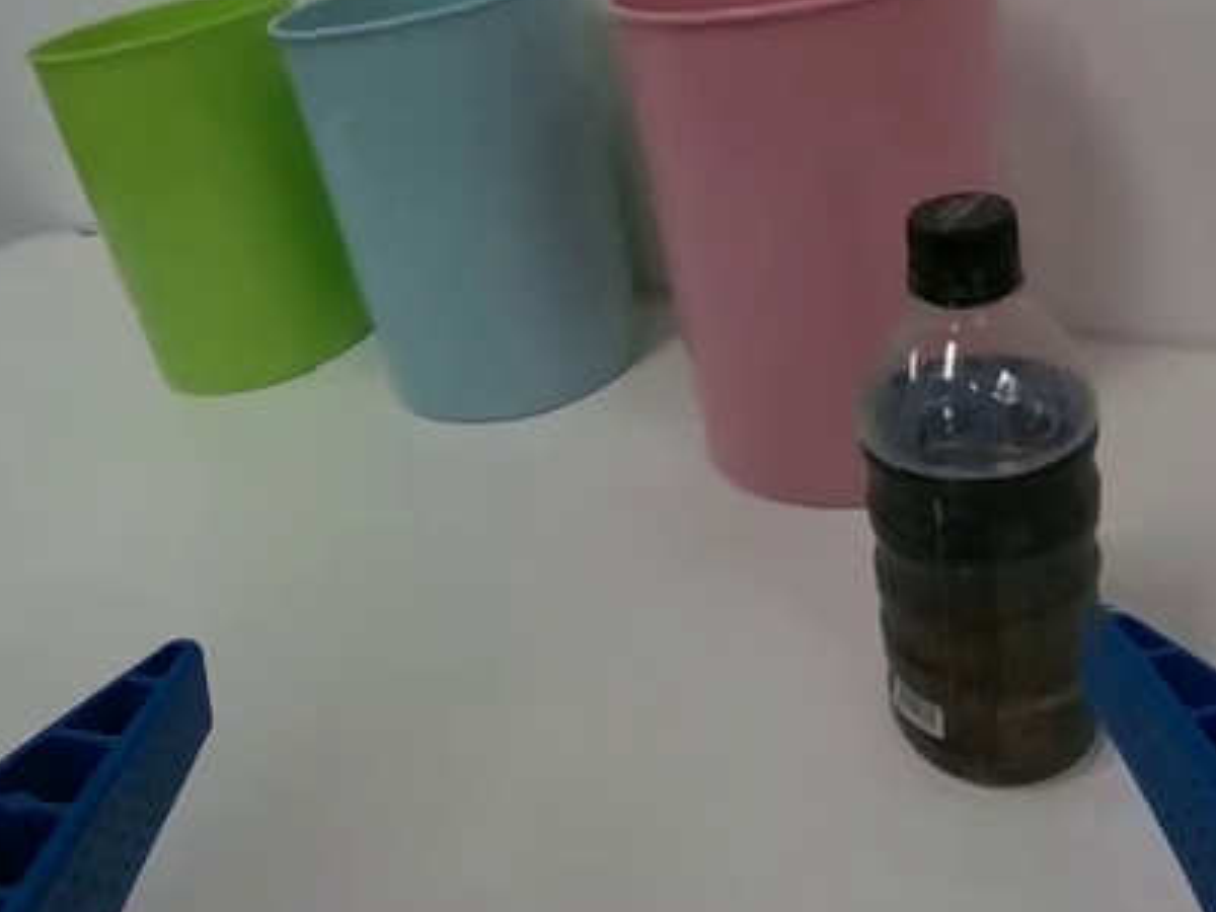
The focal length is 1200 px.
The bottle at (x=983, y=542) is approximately 6 cm in width.
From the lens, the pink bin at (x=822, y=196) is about 46 cm away.
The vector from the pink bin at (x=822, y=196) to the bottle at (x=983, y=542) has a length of 17 cm.
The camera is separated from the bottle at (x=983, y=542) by 33 cm.
